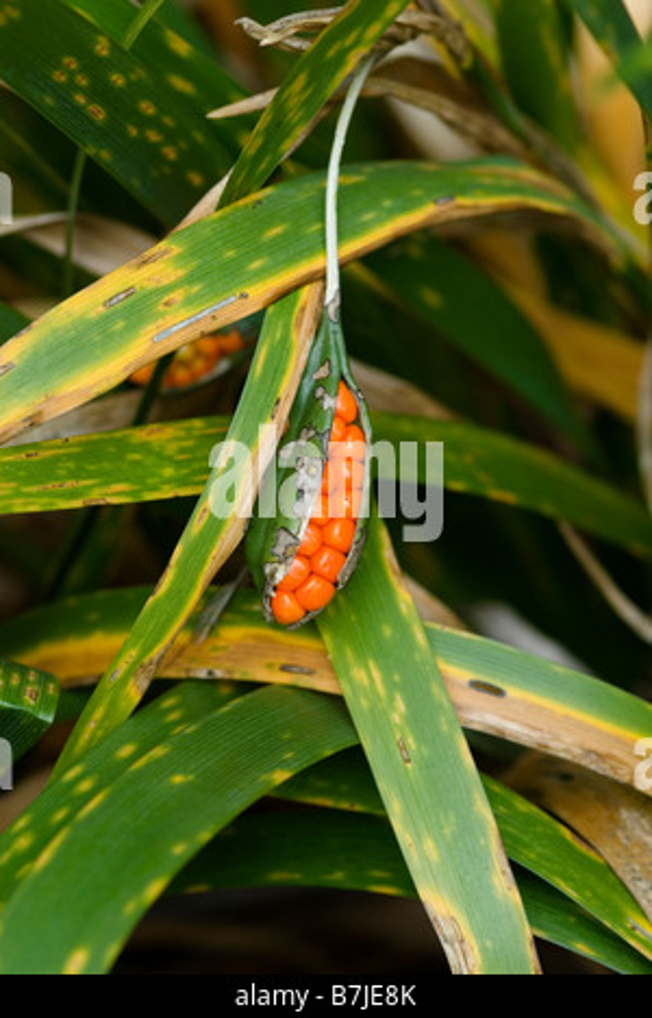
[request] I want to know how far the narrow grass-like leaf at (209, 516) is from the camera. Use mm. No need to be exact.
[reply] 286 millimetres
[request] I want to know how far the cluster of orange seed at (327, 520) is from the camera. Use mm. No need to be exact.
[reply] 287 millimetres
[request] I want to know how far the split pod husk at (314, 490) is from the camera. Use mm. No need to be exact.
[reply] 285 millimetres
[request] Does the split pod husk at (314, 490) fit in 40 millimetres of space side to side? (yes/no)
[reply] yes
[request] How long is it, the split pod husk at (314, 490)? Use mm. No need to be exact.
[reply] 58 millimetres
[request] Report the longest visible dimension of the cluster of orange seed at (327, 520). Use mm. No need to be exact.
[reply] 45 millimetres
